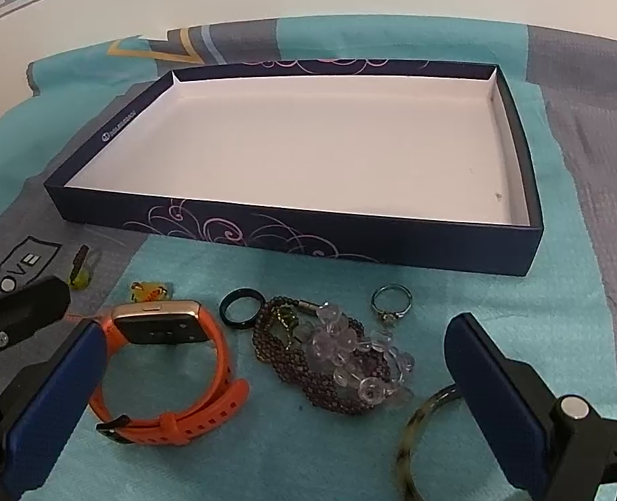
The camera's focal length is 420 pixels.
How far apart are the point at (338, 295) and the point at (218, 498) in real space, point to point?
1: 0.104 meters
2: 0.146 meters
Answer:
1
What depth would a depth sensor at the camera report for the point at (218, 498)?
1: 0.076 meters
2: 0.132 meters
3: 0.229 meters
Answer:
2
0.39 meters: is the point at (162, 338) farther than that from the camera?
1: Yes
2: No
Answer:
2
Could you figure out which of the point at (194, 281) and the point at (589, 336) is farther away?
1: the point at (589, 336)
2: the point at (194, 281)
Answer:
2
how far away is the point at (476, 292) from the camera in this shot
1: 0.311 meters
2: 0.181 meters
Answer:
2
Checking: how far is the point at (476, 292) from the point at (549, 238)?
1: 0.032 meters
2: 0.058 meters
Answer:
2
